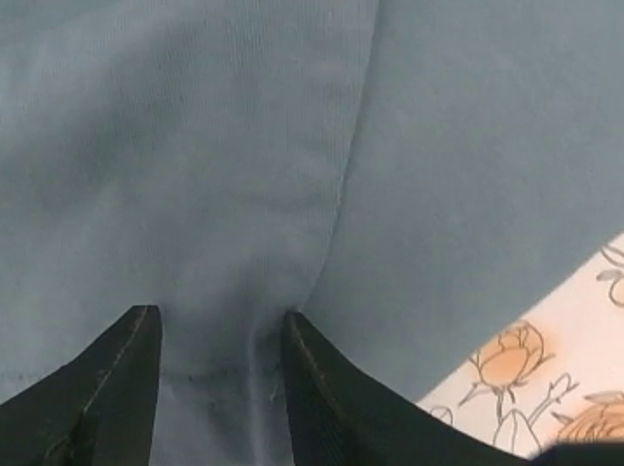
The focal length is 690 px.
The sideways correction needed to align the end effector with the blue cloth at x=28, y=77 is 3.9 centimetres left.
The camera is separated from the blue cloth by 14.2 centimetres.
